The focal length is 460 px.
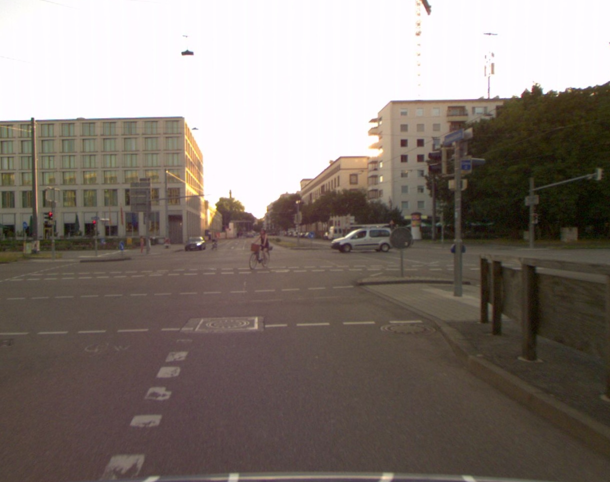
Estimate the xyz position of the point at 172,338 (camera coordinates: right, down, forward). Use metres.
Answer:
(-2.22, 1.59, 7.17)

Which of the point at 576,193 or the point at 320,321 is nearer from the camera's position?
the point at 320,321

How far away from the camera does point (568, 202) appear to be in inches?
1850

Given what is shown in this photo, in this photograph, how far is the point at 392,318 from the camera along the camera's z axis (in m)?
8.61

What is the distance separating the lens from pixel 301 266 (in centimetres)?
2041

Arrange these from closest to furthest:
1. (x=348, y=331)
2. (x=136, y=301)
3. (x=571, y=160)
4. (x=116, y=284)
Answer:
1. (x=348, y=331)
2. (x=136, y=301)
3. (x=116, y=284)
4. (x=571, y=160)

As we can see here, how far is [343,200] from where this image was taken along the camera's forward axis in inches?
3096

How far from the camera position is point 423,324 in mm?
8057

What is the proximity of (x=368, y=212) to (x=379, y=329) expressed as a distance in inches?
2805

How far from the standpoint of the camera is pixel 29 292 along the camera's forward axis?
44.0ft

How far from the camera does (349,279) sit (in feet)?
49.5

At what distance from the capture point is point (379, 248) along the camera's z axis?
112 feet

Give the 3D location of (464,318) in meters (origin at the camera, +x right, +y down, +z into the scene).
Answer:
(2.67, 1.36, 8.47)

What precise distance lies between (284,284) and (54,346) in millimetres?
8166

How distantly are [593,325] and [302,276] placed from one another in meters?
12.3

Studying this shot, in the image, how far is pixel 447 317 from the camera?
333 inches

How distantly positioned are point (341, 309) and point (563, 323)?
17.4ft

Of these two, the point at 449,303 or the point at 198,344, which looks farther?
the point at 449,303

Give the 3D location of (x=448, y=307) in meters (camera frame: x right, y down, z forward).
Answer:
(2.69, 1.31, 9.47)

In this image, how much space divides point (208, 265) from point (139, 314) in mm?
13214

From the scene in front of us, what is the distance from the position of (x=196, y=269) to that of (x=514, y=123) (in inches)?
1636

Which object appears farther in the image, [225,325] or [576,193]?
[576,193]

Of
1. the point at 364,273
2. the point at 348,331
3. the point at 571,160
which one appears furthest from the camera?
the point at 571,160
